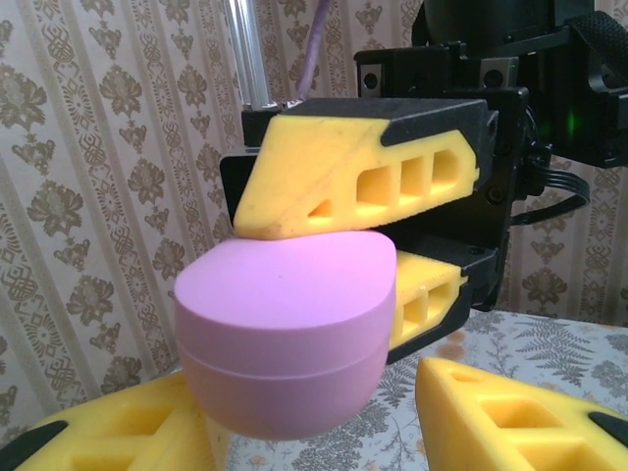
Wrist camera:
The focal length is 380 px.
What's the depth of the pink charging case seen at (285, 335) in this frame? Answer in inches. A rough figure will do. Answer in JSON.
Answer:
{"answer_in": 2}
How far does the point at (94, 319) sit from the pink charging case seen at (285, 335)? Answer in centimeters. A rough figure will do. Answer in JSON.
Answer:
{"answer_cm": 59}
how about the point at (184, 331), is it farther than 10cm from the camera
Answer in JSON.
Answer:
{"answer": false}
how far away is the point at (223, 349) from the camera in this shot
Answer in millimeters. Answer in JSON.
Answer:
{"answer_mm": 58}
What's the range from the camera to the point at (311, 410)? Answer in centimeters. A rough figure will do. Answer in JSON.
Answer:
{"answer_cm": 6}
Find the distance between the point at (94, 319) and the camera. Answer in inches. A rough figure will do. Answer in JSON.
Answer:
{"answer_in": 21}
